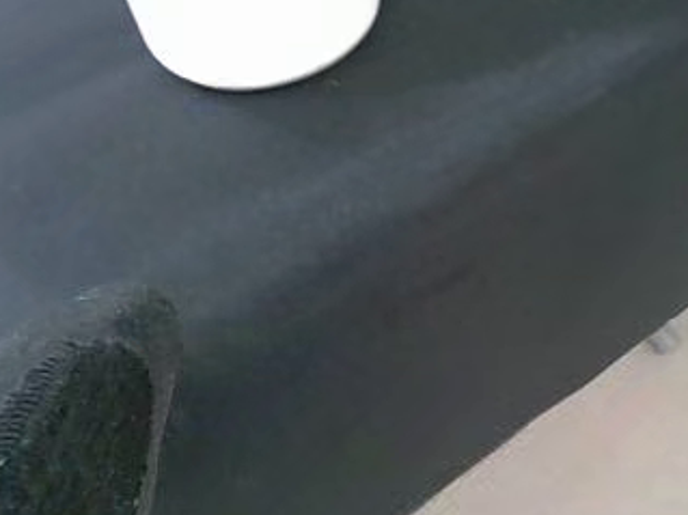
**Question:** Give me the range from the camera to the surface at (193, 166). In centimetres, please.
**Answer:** 21.6 cm.

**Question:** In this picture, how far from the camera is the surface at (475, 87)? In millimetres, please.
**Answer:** 227 mm.

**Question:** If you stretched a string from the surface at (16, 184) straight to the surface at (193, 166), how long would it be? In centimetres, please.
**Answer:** 4.3 cm.

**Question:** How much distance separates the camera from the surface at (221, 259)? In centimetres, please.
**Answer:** 20.0 cm.

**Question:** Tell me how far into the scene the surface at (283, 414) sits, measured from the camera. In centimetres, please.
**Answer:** 20.7 cm.

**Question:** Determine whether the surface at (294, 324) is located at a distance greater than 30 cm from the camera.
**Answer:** Nope.

